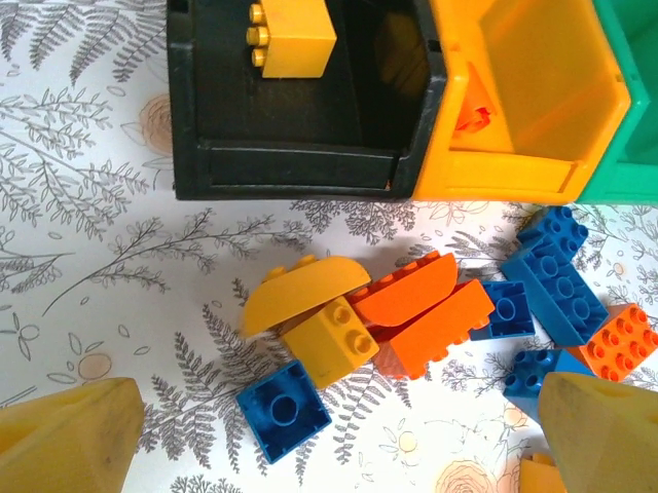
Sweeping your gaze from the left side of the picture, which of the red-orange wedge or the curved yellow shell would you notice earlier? The curved yellow shell.
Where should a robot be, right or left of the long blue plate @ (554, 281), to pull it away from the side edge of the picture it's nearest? Left.
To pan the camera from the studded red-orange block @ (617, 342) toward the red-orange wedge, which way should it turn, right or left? Left.
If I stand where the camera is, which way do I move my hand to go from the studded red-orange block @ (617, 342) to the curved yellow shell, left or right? Left.
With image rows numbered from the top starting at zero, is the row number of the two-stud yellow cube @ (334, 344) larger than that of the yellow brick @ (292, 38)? Yes.
